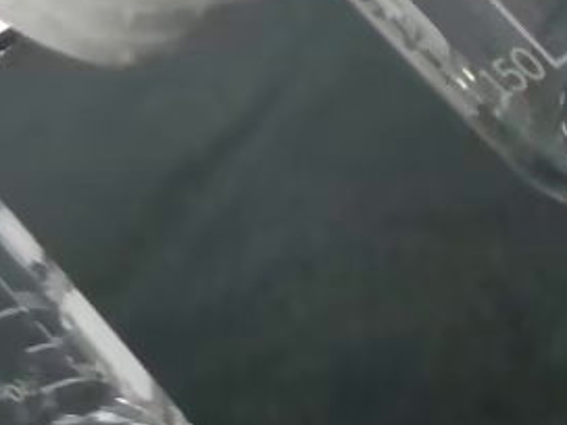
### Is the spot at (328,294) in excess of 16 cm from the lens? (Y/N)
Y

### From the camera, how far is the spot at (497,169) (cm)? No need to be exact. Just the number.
24

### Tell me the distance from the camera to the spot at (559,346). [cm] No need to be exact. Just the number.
19

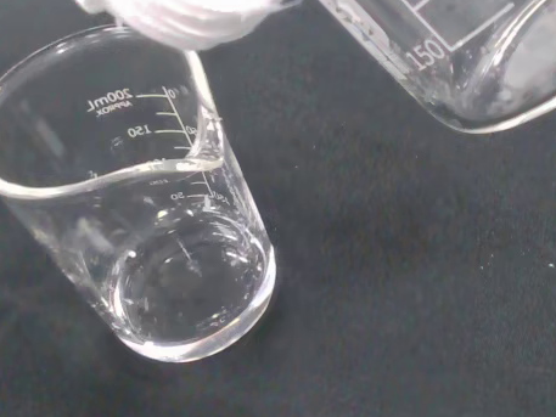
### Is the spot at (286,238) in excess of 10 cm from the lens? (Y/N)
Y

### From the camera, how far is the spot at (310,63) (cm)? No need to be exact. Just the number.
35

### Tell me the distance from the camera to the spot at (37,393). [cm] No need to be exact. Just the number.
27

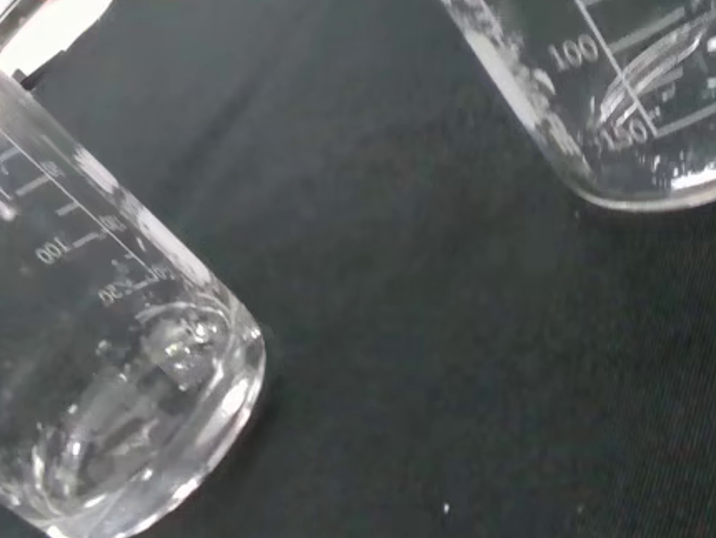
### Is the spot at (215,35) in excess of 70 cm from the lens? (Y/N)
N

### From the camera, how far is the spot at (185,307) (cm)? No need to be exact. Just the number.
21

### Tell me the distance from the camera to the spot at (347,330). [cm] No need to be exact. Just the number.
22

